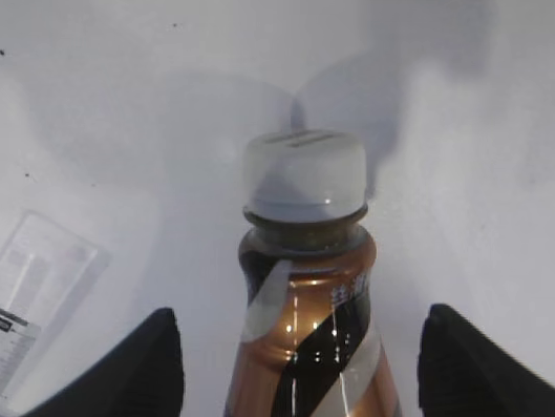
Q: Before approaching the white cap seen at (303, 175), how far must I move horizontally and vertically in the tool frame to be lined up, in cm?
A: right 0.2 centimetres / up 3.1 centimetres
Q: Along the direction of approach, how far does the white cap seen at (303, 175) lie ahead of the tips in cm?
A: 1.4 centimetres
